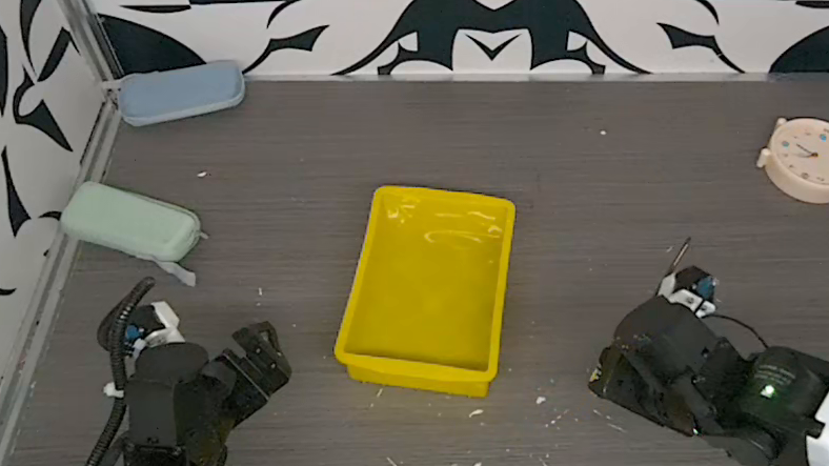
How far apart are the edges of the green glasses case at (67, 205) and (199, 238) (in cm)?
18.8
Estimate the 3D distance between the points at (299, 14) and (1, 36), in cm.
39.2
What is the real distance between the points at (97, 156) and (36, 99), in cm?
15.9
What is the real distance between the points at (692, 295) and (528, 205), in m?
0.370
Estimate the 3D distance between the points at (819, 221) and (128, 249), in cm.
90.9
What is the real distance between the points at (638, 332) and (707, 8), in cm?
70.9
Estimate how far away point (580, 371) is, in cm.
93.9
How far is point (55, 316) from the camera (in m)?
1.030
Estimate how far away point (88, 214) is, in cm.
104.2
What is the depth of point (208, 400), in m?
0.656
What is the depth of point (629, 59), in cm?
126.7
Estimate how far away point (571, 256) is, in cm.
103.6
